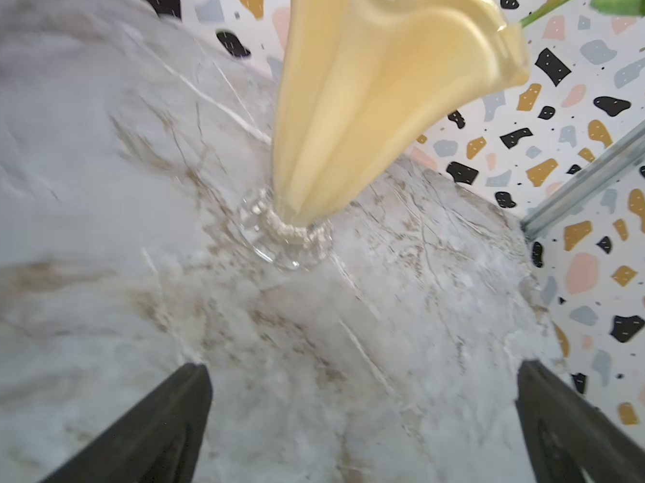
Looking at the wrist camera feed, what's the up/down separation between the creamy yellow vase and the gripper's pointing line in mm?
77 millimeters up
